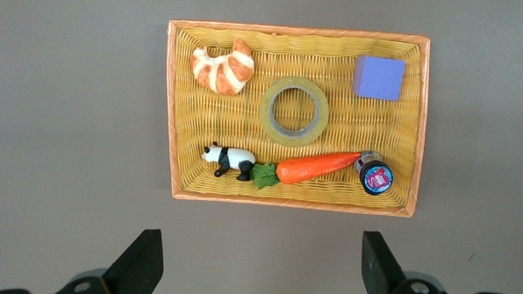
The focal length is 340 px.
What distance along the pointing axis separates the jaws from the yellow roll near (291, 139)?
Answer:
38.5cm.
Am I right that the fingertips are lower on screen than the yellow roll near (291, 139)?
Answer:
Yes.
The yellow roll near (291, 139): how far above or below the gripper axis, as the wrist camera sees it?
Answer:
0.3cm up.
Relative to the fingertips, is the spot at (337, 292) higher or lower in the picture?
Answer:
Lower.
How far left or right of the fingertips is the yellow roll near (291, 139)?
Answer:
2.3cm right.
